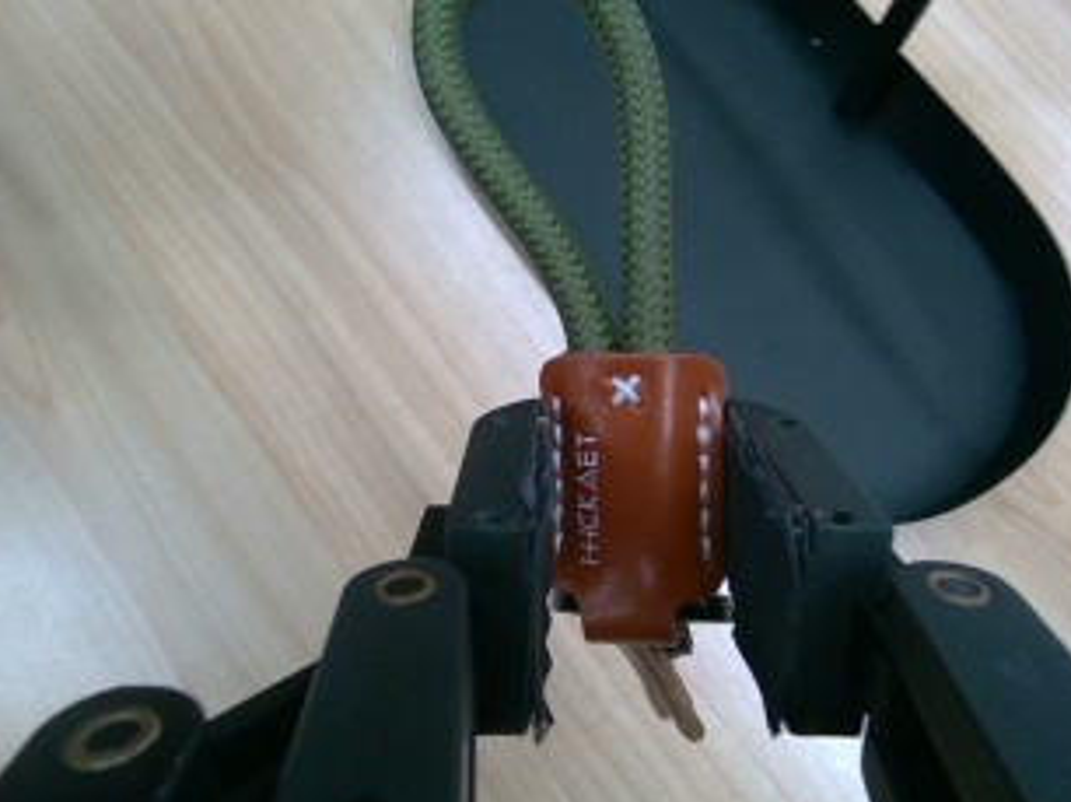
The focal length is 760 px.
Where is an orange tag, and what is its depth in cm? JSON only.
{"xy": [635, 404], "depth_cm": 9.0}
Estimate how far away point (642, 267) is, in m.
0.093
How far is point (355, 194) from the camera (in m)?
0.303
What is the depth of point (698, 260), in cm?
29.9
